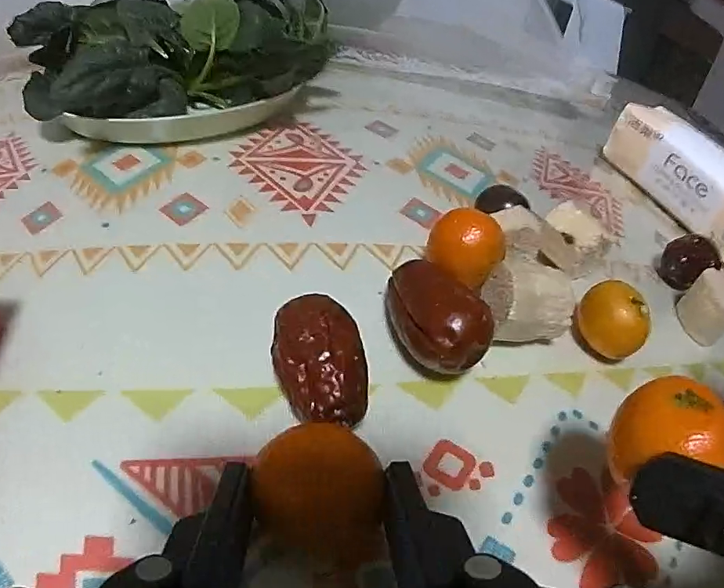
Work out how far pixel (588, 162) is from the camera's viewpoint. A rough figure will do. 0.34 m.
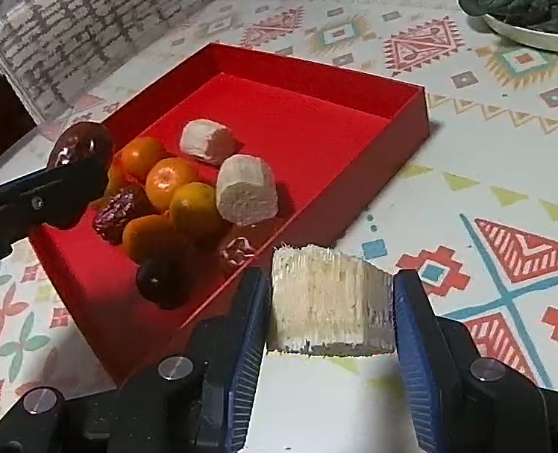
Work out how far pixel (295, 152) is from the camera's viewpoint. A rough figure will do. 0.31 m.
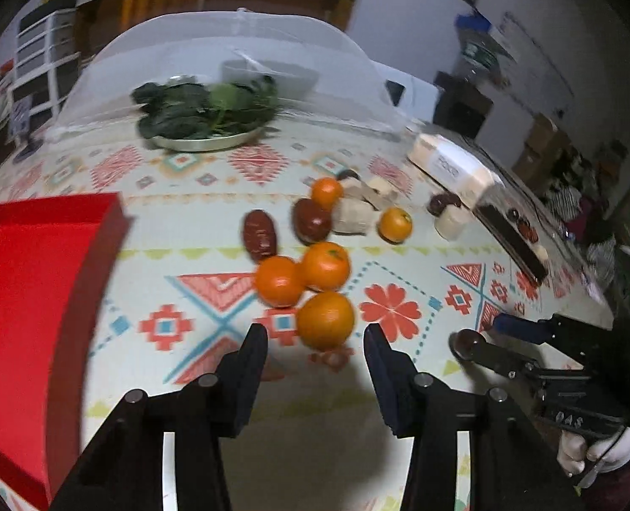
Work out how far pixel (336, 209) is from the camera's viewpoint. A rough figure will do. 0.22 m.
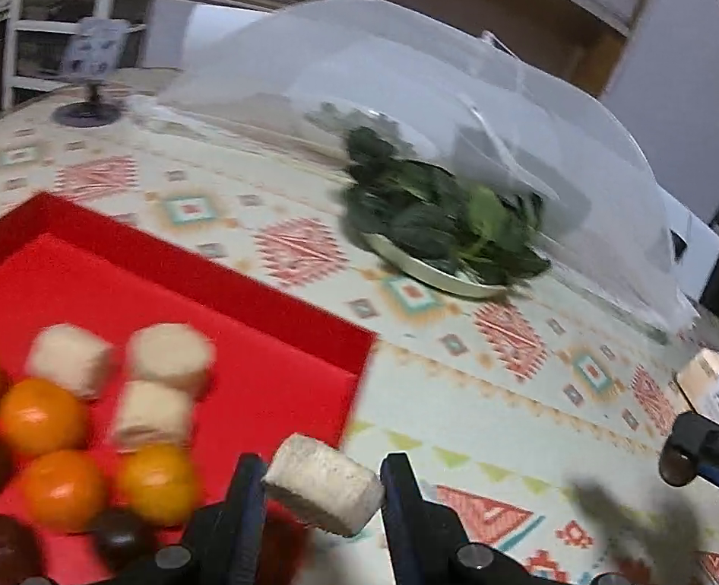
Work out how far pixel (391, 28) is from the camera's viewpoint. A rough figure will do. 0.50 m.
